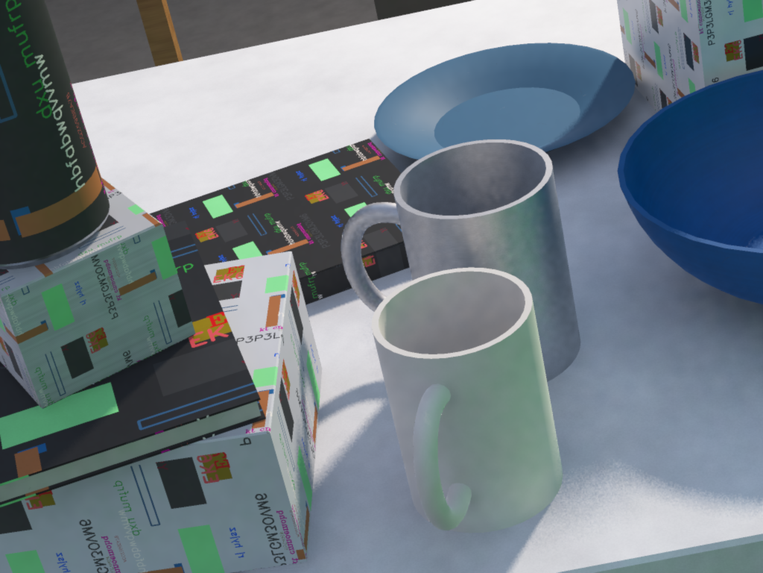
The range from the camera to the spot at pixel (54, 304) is 70.1 centimeters.
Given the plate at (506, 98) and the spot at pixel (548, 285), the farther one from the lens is the plate at (506, 98).
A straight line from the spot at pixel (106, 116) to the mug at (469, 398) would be 57.4 centimeters long.
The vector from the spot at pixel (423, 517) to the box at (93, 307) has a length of 17.1 centimeters.
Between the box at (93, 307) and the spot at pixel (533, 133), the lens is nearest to the box at (93, 307).
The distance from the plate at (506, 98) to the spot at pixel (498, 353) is 42.1 centimeters.
